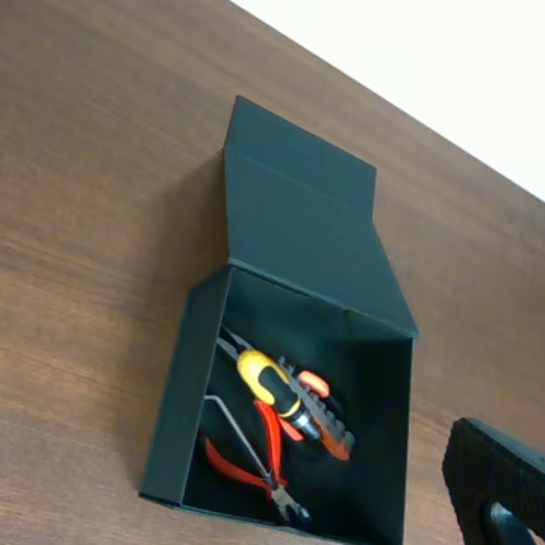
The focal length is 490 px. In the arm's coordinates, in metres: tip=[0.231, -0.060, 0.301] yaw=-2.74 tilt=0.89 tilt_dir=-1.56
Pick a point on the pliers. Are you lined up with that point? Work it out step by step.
Pliers: pixel (268, 482)
Spot straight below the gripper: (33, 447)
Gap right in the image ≈ 0.192 m
Gap up in the image ≈ -0.025 m
Image right, in the arm's axes = (cos(yaw), sin(yaw)) = (cos(-2.74), sin(-2.74)) = (-0.920, -0.391)
Image up, in the arm's axes = (-sin(yaw), cos(yaw)) = (0.391, -0.920)
Move = gap right · image right + gap up · image up = 0.192 · (-0.920, -0.391) + (-0.025) · (0.391, -0.920) = (-0.186, -0.052) m
Target = tip + move = (0.231, -0.060) + (-0.186, -0.052) = (0.045, -0.112) m
Length of the move = √((-0.186)² + (-0.052)²) = 0.193 m
Lined up (within 0.02 m)? 0.193 ≥ 0.02, so no
